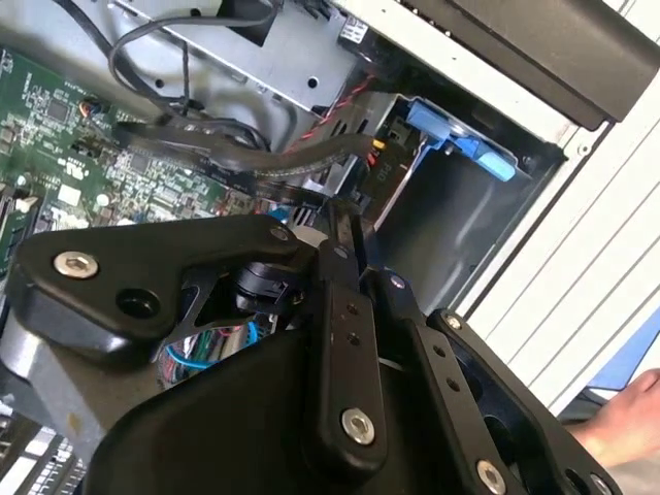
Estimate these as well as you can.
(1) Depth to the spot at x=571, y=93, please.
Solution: 143 millimetres
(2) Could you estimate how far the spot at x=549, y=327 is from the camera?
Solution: 387 millimetres
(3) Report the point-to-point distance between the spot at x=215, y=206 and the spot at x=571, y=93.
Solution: 234 millimetres
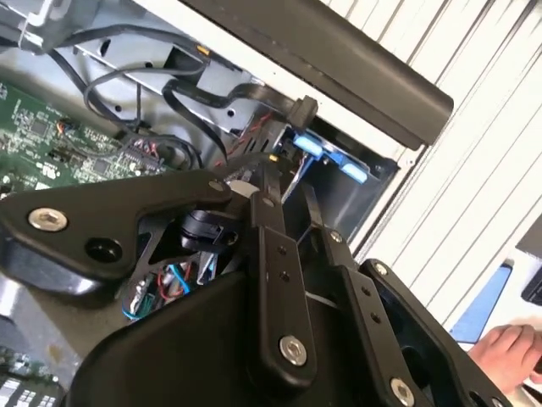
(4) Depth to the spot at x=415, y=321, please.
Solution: 98 millimetres
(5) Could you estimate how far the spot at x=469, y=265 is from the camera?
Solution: 418 millimetres
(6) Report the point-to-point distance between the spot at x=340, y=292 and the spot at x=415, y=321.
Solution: 25 millimetres
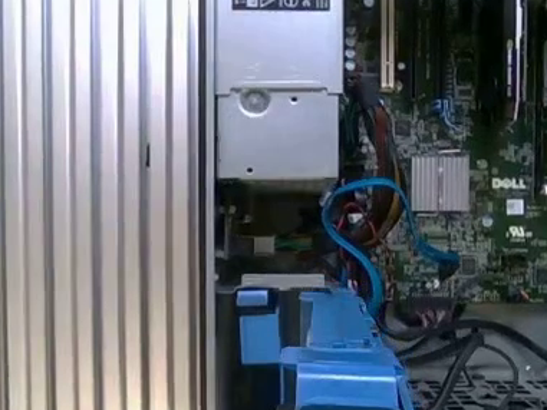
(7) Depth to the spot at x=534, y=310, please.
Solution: 444 millimetres
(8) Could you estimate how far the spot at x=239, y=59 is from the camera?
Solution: 297 millimetres
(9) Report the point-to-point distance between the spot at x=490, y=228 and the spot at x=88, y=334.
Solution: 331 millimetres
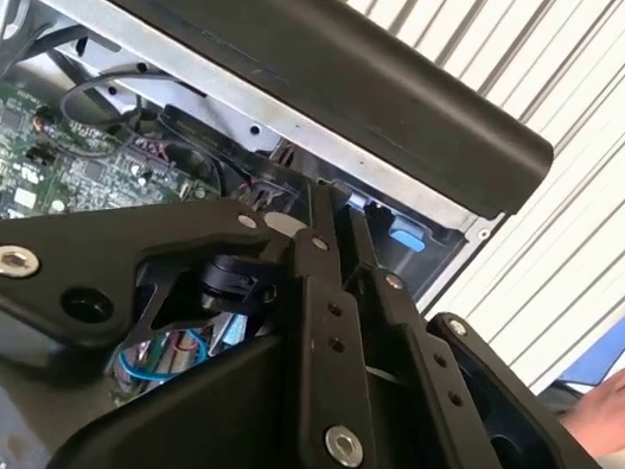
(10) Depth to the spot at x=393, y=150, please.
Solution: 175 millimetres
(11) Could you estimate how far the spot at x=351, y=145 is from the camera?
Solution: 174 millimetres
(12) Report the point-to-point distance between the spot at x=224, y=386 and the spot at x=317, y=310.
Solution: 24 millimetres
